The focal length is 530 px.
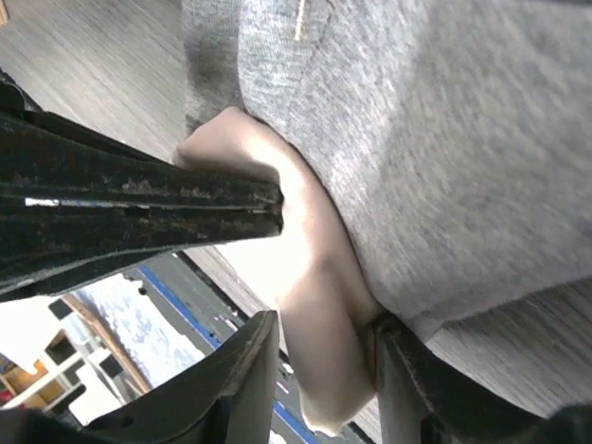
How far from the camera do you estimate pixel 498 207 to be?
0.09 meters

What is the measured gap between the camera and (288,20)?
4.26 inches

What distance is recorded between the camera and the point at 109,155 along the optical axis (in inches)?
4.45

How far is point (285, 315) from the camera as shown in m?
0.14

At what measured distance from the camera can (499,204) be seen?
3.67 inches

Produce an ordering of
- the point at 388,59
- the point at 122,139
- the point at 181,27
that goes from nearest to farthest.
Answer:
1. the point at 388,59
2. the point at 181,27
3. the point at 122,139

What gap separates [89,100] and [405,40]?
0.580 ft

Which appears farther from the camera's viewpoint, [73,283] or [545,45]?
[73,283]

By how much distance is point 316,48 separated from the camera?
0.352 feet

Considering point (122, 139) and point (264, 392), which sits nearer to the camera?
point (264, 392)

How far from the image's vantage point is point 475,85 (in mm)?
86

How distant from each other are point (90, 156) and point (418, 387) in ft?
0.26

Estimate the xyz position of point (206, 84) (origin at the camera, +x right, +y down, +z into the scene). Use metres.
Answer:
(-0.024, -0.037, 0.147)

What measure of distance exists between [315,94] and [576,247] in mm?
60

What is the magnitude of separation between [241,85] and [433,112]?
0.179ft

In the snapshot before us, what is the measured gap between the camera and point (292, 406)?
0.28 meters

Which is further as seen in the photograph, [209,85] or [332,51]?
[209,85]

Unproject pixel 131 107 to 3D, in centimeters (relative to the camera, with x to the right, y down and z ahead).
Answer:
(-6.0, -4.2, 20.3)

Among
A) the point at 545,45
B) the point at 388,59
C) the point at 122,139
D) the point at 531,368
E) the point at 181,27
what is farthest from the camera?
the point at 122,139

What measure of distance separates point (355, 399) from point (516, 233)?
6.5 centimetres

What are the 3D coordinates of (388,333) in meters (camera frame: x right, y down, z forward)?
(0.021, 0.026, 0.119)

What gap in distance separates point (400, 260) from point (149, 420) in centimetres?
6.6

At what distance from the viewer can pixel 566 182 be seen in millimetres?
82
